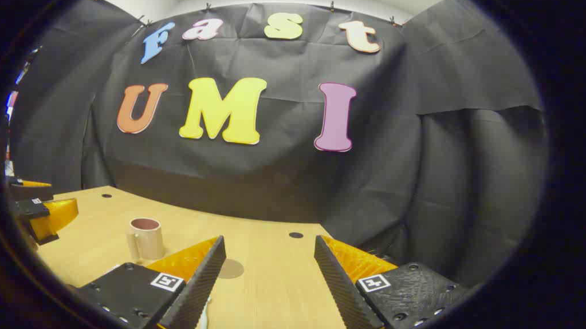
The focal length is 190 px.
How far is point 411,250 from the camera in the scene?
604 mm

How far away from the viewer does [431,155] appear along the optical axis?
0.602 metres

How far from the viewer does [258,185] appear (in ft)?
2.400

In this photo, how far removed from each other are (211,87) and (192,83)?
118mm

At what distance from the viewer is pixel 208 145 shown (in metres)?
0.698

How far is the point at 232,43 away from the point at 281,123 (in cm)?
56.3

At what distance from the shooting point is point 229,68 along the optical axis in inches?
27.43

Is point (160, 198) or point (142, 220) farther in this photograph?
point (160, 198)

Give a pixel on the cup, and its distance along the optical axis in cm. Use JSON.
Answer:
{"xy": [145, 238], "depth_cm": 29.5}

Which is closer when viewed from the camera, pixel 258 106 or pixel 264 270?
pixel 264 270

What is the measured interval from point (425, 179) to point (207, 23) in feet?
4.826

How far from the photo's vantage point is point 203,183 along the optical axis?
0.700m

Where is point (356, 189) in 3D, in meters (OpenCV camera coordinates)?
(0.274, 0.122, 0.757)

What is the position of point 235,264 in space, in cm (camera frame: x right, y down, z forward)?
(-14.5, 30.7, 40.8)

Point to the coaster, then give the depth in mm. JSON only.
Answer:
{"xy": [230, 269], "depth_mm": 376}

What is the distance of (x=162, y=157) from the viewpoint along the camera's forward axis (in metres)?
0.666

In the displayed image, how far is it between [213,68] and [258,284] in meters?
0.952

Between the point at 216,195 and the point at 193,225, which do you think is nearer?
the point at 193,225

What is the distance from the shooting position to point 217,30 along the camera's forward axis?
686 mm
